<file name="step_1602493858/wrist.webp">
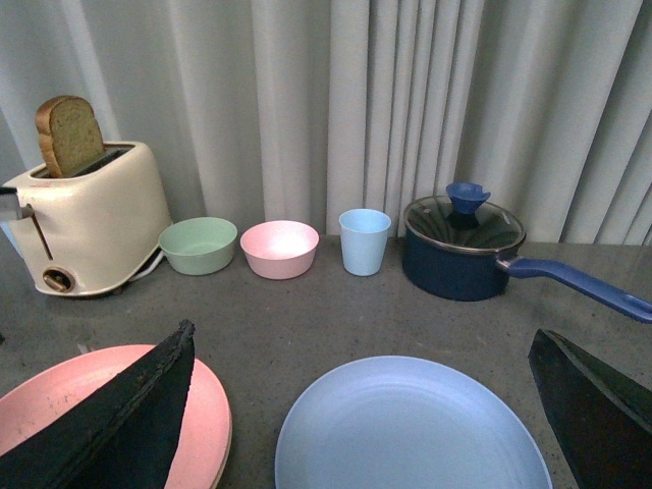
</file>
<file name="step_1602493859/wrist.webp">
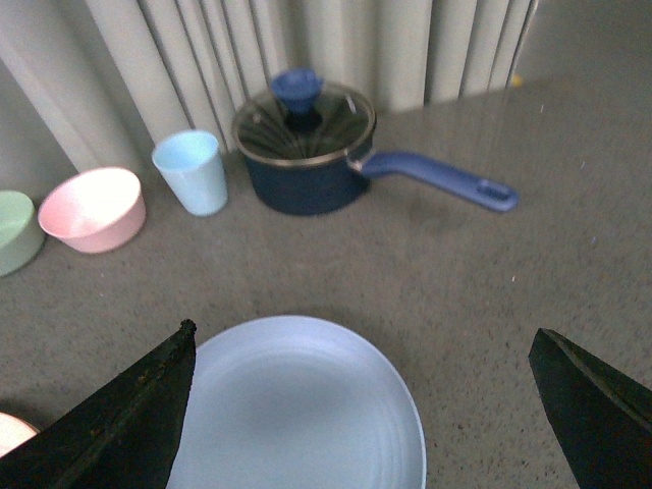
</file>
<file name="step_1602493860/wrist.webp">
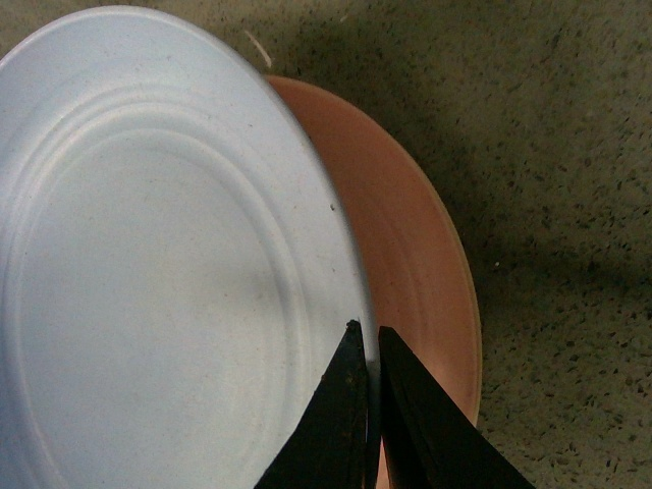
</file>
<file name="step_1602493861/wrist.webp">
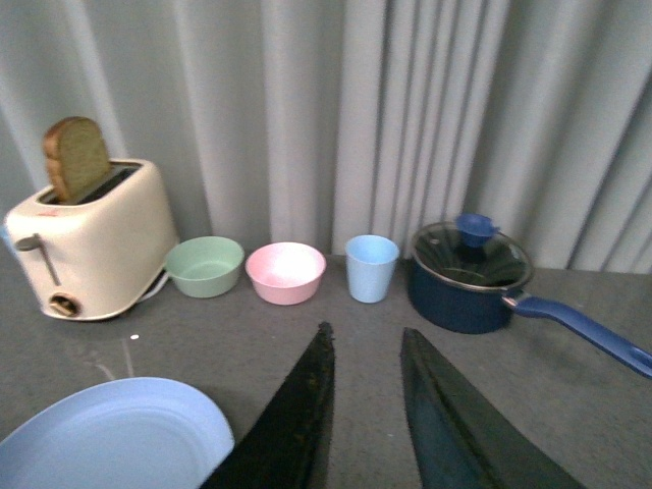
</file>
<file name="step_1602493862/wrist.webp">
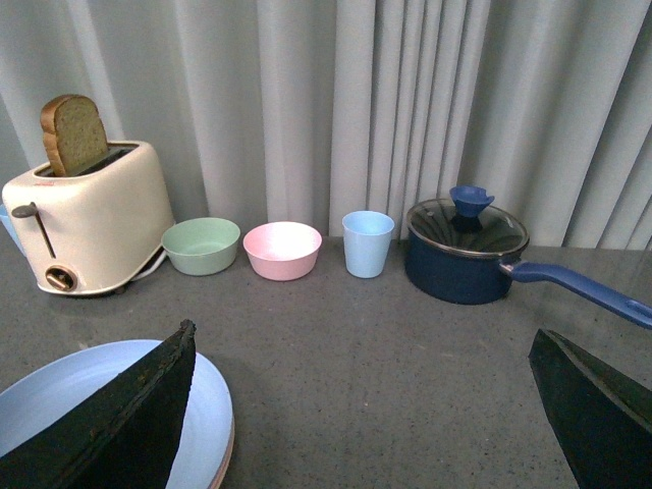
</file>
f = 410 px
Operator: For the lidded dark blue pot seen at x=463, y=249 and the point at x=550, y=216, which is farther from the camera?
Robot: point at x=550, y=216
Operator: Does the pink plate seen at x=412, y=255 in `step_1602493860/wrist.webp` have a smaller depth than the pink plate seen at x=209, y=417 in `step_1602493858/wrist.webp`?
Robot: Yes
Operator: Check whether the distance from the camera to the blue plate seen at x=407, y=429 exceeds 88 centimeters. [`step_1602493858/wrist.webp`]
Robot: No
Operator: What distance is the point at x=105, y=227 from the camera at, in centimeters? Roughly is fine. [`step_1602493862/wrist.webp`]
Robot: 51
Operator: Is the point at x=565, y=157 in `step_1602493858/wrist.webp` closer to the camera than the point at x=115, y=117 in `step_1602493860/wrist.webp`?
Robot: No
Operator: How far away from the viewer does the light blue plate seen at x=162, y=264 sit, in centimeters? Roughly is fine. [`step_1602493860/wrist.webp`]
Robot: 14
